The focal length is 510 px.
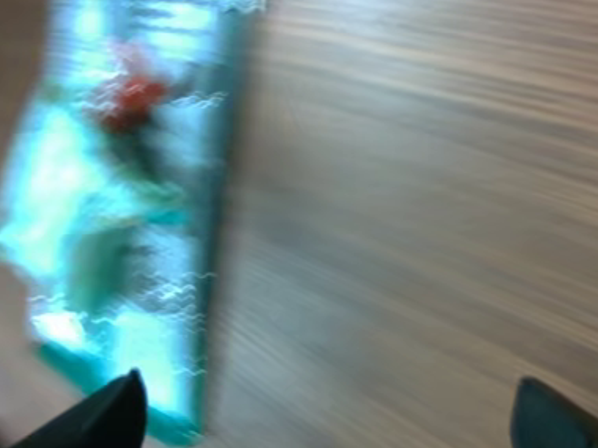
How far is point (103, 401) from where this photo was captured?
82mm

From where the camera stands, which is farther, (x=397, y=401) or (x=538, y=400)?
(x=397, y=401)

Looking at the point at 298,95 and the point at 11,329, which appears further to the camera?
the point at 11,329

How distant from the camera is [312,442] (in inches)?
9.32

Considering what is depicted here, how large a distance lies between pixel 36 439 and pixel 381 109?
0.16 m

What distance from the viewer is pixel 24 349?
0.40 m

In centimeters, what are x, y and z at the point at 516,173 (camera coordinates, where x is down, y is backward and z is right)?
(-1.7, -16.7, 7.4)

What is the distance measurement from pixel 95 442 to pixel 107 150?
0.590 feet

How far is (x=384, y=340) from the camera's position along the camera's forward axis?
0.678 ft

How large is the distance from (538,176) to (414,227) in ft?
0.16

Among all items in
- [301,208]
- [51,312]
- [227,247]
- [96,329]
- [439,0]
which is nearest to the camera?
[439,0]

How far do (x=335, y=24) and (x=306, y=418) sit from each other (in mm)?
174

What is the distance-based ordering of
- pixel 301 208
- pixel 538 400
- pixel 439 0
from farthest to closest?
pixel 301 208 > pixel 439 0 > pixel 538 400

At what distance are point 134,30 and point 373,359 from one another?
0.633 feet

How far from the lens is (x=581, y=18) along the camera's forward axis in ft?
0.49

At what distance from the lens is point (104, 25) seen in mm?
267

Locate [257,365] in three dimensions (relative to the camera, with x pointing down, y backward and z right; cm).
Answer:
(6.9, -25.1, -2.0)

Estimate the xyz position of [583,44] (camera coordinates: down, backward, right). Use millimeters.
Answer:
(-55, -150, 88)

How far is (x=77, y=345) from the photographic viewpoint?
32.6 centimetres

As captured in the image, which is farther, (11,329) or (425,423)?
(11,329)

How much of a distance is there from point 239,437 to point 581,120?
8.54 inches

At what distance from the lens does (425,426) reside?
0.20 metres

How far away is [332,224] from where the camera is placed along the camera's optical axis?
21.4 centimetres
